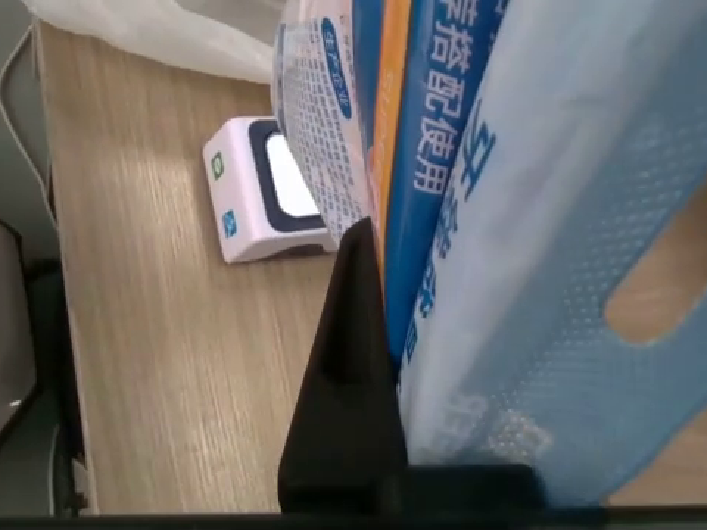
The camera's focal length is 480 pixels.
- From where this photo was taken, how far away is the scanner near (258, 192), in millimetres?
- roughly 336 mm
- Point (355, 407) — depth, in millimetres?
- roughly 73 mm
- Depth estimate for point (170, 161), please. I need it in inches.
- roughly 14.2 in
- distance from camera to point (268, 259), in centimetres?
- roughly 38.5 cm
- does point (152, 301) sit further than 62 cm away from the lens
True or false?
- false
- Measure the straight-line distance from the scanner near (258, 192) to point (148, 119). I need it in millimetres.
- roughly 110 mm
